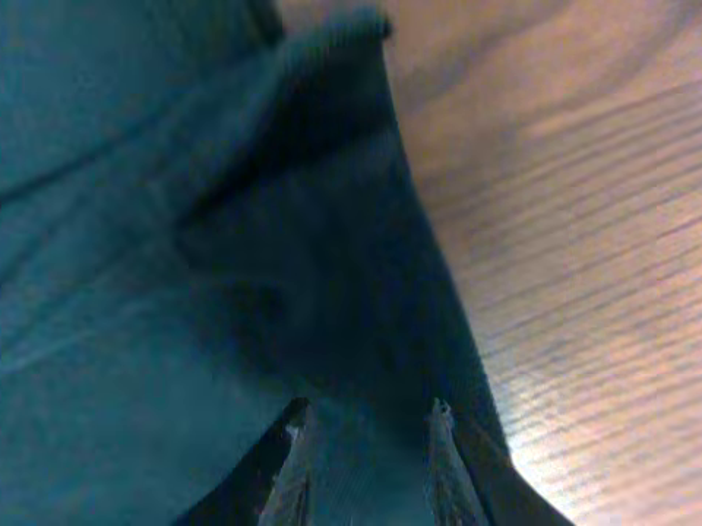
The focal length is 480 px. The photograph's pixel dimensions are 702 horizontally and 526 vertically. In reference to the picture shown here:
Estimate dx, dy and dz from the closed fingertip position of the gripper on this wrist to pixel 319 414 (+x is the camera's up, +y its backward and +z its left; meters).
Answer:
(-0.001, -0.018, 0.011)

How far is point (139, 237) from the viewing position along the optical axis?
103 millimetres

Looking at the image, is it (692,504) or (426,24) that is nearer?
(426,24)

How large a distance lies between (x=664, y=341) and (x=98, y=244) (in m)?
0.133

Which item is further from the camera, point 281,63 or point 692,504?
point 692,504

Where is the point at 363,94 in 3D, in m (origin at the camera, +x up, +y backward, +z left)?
(0.036, -0.100, -0.003)

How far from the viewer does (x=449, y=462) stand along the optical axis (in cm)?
7.5

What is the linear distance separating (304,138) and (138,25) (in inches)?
1.66

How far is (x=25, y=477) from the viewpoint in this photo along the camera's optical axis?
0.373 ft

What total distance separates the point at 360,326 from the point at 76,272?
0.205ft

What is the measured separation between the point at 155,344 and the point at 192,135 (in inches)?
1.82

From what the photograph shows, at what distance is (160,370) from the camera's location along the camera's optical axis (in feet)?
0.353

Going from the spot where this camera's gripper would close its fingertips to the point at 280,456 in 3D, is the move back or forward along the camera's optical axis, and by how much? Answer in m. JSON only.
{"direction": "back", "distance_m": 0.025}

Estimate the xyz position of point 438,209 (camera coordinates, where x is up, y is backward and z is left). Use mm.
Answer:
(12, -107, -20)

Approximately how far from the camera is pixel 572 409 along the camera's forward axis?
0.116 meters

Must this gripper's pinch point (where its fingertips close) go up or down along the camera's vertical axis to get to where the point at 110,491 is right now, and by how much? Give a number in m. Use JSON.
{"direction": "down", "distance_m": 0.020}

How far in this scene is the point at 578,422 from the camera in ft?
0.382

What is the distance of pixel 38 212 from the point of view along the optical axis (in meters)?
0.105

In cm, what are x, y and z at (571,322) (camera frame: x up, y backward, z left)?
(-1.4, -11.2, -5.3)

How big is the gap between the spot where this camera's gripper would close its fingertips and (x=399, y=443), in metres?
0.022

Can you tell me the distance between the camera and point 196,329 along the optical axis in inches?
4.17

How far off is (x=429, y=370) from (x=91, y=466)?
0.267 feet

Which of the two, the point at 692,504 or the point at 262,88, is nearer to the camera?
the point at 262,88

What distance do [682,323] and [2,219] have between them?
0.159m

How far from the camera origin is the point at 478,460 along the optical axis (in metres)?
0.067
